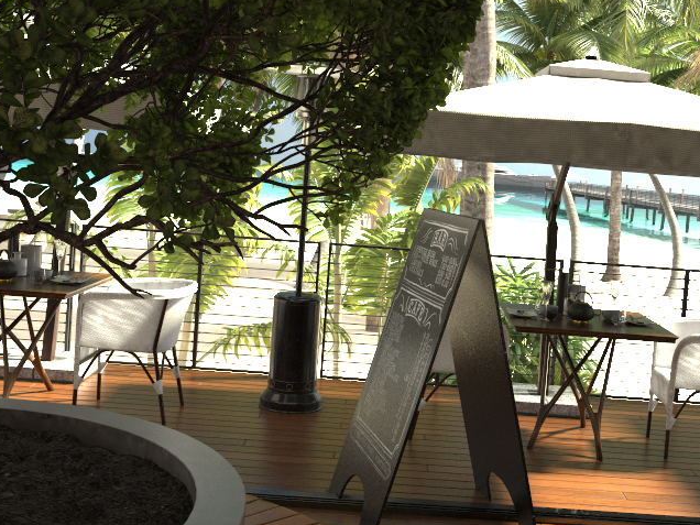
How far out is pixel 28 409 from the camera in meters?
2.77

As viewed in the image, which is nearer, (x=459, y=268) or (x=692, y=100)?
(x=459, y=268)

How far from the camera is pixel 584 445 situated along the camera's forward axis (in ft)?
19.1

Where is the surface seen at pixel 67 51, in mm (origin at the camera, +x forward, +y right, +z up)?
(3018, -856, 645)

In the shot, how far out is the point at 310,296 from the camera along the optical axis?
6176 millimetres

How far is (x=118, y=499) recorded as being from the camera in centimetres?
220

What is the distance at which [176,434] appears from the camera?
262cm

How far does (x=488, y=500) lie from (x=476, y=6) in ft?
12.0

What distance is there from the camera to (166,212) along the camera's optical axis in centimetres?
123

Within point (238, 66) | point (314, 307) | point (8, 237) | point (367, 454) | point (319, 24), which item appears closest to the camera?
point (8, 237)

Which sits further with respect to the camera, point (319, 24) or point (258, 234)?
point (258, 234)

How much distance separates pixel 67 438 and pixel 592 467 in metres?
3.49

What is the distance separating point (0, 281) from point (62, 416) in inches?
130

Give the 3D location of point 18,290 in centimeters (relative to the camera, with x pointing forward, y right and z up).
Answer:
(550, -180, -15)

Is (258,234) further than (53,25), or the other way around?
(258,234)

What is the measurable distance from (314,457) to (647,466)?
6.16 feet

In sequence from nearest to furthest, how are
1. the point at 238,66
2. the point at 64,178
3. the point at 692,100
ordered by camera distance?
1. the point at 64,178
2. the point at 238,66
3. the point at 692,100

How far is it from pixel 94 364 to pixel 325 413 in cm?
175

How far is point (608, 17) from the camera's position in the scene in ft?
106

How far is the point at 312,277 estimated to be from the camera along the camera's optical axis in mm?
12614

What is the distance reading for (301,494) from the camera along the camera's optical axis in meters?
4.61

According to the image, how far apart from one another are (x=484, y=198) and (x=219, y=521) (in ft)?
36.6

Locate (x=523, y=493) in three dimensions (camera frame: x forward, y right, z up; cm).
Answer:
(422, 75, -100)
